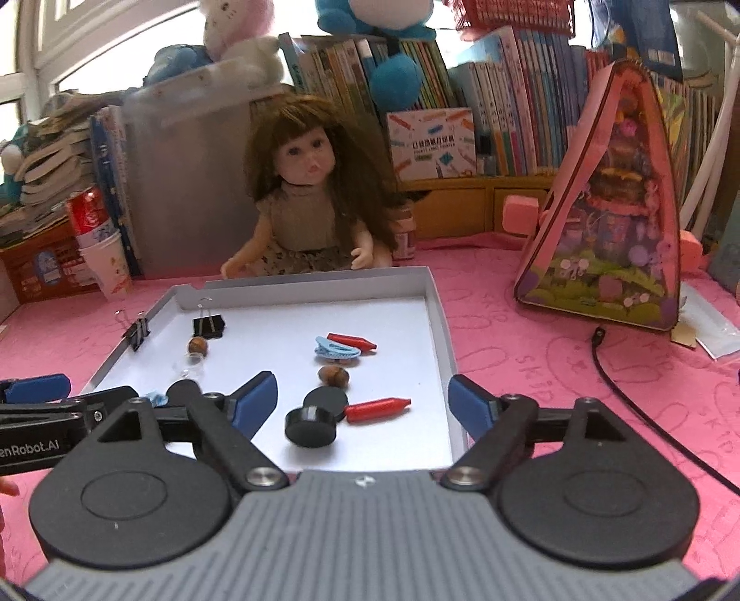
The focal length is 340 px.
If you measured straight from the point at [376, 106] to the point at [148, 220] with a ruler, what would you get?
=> approx 39.0 centimeters
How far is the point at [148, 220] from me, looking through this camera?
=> Roughly 46.4 centimeters from the viewpoint.
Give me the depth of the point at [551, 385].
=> Roughly 23.5 centimeters from the viewpoint.
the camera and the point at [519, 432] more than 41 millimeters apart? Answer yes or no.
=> Yes.
